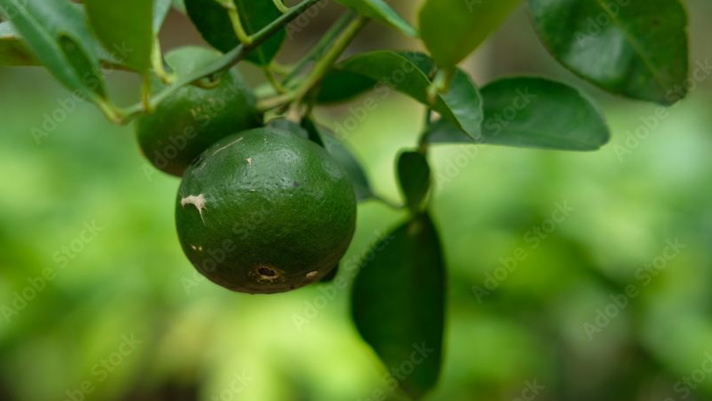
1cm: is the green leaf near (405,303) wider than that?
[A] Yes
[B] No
[A]
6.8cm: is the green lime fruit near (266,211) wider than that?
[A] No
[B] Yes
[A]
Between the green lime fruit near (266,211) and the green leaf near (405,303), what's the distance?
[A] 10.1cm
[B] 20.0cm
[A]
